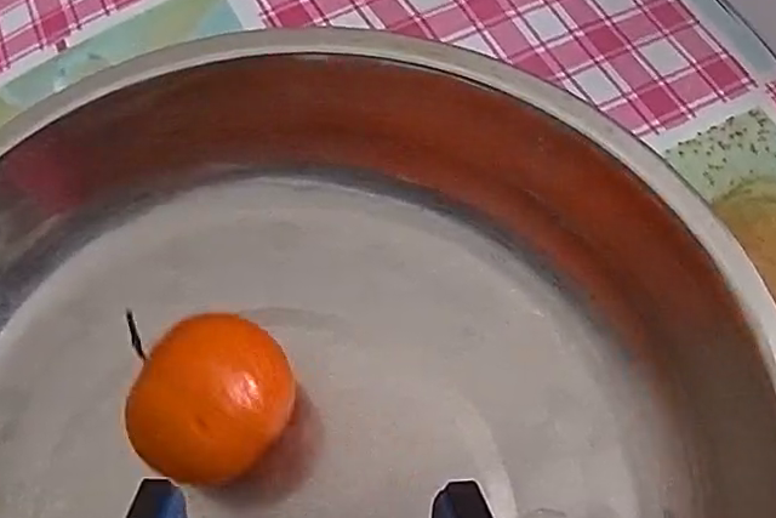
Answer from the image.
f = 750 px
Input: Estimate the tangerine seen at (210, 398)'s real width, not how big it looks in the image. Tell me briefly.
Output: Looks like 3.8 cm.
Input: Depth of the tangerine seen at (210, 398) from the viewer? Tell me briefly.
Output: About 15.3 cm.
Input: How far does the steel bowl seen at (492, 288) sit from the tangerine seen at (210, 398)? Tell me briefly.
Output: Close to 7.1 cm.
